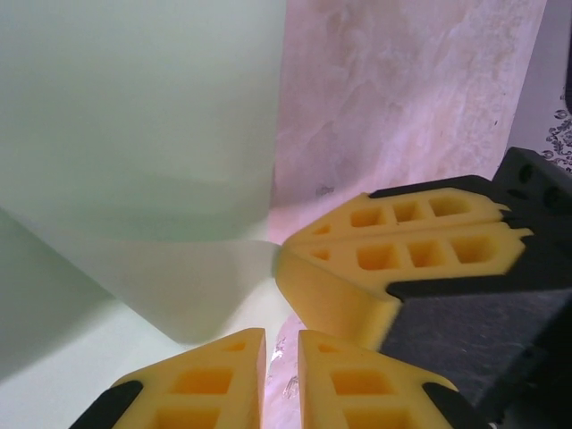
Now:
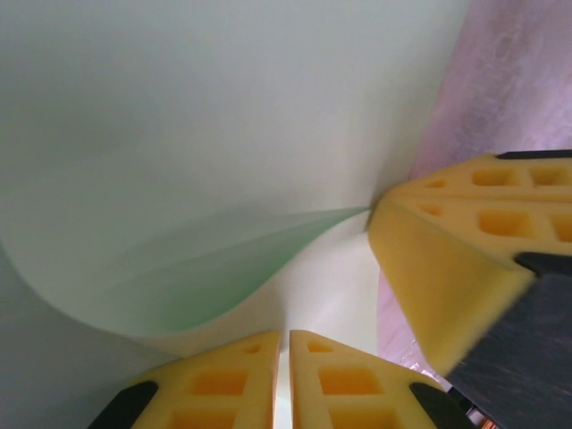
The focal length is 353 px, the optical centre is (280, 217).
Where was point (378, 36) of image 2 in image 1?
[200, 13]
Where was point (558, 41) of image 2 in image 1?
[390, 21]
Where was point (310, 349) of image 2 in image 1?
on the gripper
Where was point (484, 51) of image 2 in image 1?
[314, 27]
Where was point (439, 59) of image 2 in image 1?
[268, 33]
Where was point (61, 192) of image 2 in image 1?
out of view
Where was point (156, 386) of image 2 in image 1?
on the gripper
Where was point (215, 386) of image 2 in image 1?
on the gripper
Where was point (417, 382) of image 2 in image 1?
on the gripper
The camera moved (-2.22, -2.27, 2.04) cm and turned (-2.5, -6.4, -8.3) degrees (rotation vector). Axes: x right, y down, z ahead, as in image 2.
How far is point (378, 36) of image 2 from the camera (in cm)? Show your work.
Match in image 1: (200, 13)
Lens distortion: small
Corrected for the turn = (200, 13) rotated by (2.5, 6.4, 8.3) degrees = (270, -12)
Parallax in x = 270 - 378 = -108 px
Pixels from centre = 270 - 280 = -10 px
Depth = (focal length * move right - pixels from centre * move ahead) / parallax = (353 * (-2.22) - (-10) * 2.04) / (-108) = (-783.66 - (-20.4)) / (-108) = -763.26 / (-108) = 7.1 cm
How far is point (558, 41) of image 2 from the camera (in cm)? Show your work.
Match in image 1: (390, 21)
Lens distortion: small
Corrected for the turn = (390, 21) rotated by (2.5, 6.4, 8.3) degrees = (469, 13)
Parallax in x = 469 - 558 = -89 px
Pixels from centre = 469 - 280 = 189 px
Depth = (focal length * move right - pixels from centre * move ahead) / parallax = (353 * (-2.22) - 189 * 2.04) / (-89) = (-783.66 - 385.56) / (-89) = -1169.22 / (-89) = 13.1 cm
